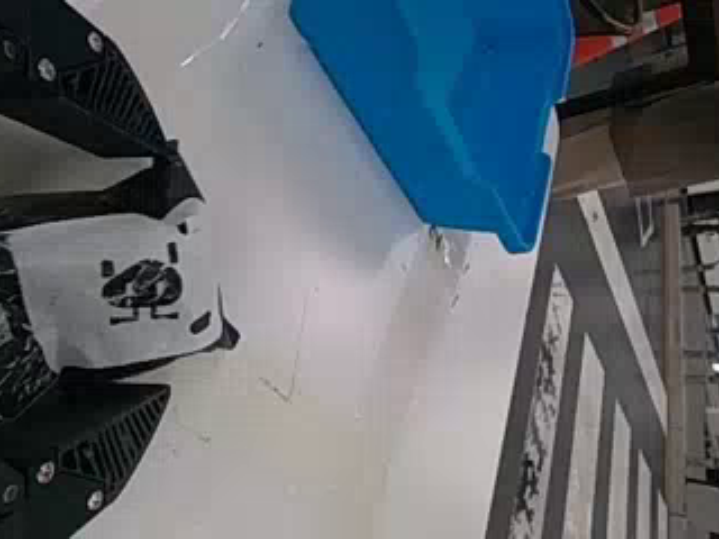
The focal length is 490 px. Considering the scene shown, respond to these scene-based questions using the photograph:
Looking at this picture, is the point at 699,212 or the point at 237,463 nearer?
the point at 237,463

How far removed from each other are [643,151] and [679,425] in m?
5.622

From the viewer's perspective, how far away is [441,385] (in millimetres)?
386

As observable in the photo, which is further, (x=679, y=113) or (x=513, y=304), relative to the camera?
(x=679, y=113)

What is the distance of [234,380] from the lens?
22.7 centimetres

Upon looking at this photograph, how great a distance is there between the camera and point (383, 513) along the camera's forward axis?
0.312 metres

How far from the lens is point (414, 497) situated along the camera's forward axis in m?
0.342

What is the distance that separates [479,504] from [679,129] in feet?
3.382

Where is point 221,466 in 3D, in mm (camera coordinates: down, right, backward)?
(89, -63, -218)

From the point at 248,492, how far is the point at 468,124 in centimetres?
34.9

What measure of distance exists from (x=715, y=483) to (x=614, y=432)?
318.8 cm

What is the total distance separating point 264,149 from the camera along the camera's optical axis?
0.832 ft

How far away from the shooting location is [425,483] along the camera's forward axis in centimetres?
35.5

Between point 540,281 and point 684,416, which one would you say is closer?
point 540,281

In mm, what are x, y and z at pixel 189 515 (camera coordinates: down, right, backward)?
(104, -72, -203)

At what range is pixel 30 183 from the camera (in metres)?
0.162

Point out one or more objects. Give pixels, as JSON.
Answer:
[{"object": "packet", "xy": [115, 295]}]

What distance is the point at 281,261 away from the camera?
0.258 meters
